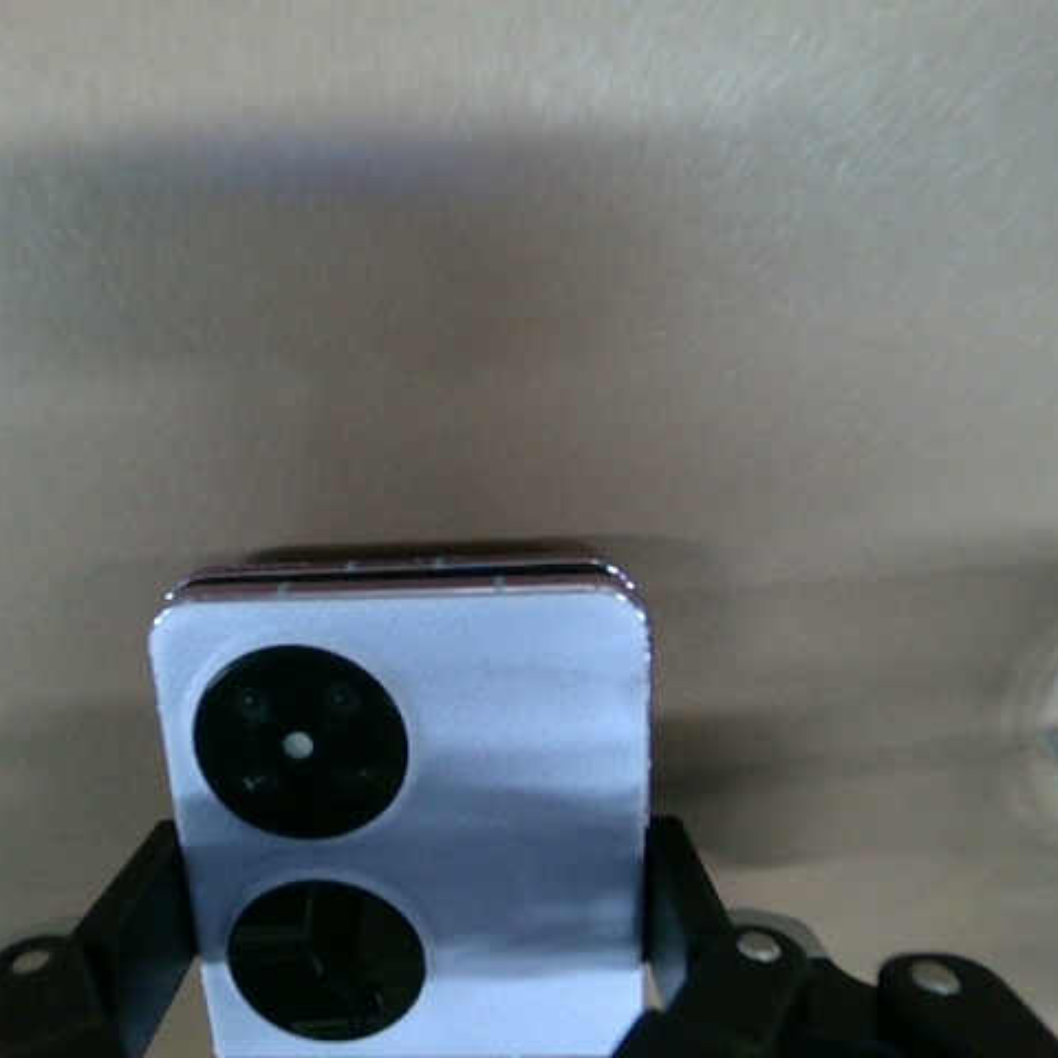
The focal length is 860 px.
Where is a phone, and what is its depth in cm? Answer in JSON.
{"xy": [406, 732], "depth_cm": 12.5}
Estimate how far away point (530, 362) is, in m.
0.125
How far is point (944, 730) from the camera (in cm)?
14.2
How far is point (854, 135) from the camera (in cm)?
11.2
